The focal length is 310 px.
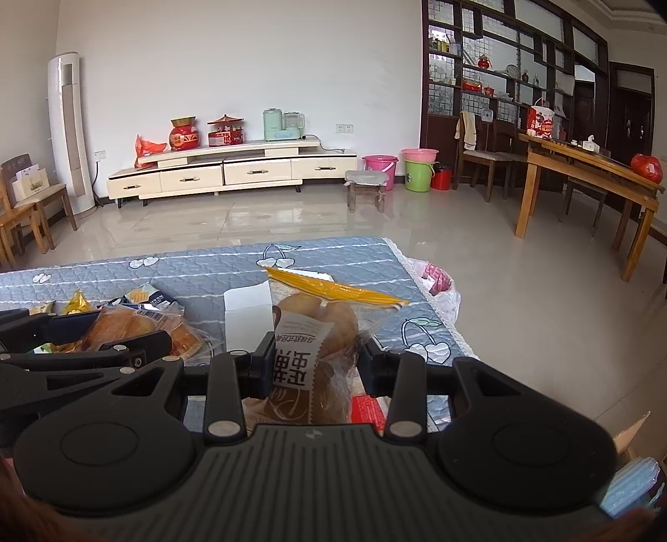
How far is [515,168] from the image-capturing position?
2.568 m

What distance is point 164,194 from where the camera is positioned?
245.6 cm

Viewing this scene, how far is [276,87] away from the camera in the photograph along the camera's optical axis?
7.954 feet

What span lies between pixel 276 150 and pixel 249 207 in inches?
22.21

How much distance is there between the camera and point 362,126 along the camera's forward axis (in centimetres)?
267.6

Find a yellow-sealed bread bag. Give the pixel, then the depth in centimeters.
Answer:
(317, 334), 11.7 centimeters

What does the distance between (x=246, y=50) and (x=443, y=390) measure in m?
2.955

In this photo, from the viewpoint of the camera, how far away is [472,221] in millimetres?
2096

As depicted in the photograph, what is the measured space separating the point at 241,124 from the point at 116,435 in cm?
284.6

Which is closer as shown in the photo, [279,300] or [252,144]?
[279,300]

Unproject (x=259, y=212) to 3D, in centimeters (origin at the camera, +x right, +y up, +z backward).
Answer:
(-43.2, 36.7, -223.6)

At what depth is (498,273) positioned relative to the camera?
1.471 meters

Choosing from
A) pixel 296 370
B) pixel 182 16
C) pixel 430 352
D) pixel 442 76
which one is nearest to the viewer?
pixel 296 370

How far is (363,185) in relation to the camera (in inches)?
82.50

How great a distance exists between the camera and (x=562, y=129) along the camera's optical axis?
2834 millimetres

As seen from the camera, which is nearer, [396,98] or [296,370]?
[296,370]

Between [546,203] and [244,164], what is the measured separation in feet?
10.142

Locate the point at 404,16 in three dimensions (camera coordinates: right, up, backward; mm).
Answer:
(832, 2373, -2181)
